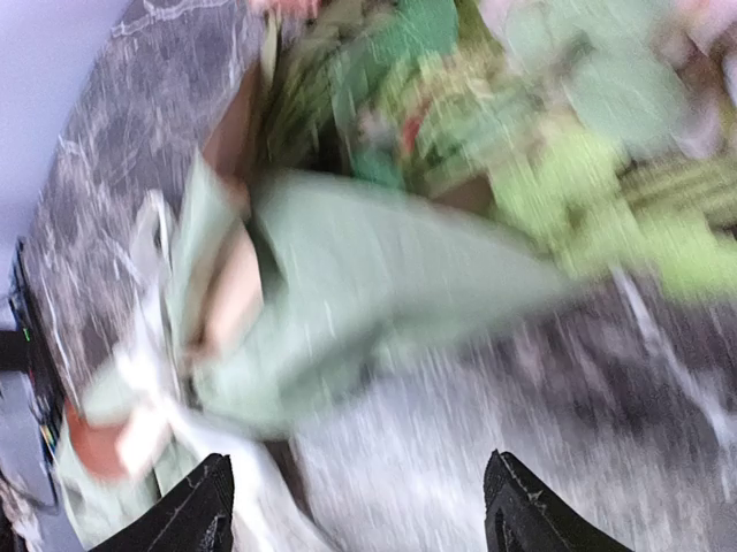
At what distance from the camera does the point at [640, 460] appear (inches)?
4.3 in
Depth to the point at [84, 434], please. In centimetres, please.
17.6 cm
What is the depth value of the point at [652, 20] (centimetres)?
11.5 cm
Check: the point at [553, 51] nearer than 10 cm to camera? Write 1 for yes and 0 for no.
0
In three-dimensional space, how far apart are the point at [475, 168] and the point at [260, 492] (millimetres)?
194 mm
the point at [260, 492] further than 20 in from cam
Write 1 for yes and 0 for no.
0
